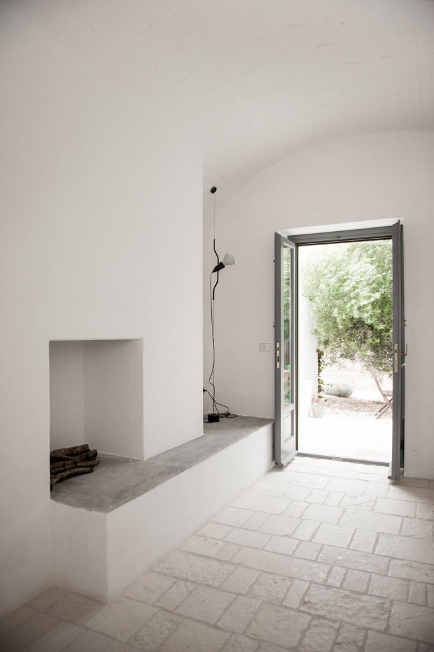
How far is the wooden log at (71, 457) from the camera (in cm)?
292.0
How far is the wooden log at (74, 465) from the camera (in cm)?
284.4
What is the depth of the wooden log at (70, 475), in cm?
276.4
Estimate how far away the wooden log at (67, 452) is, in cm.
298.7
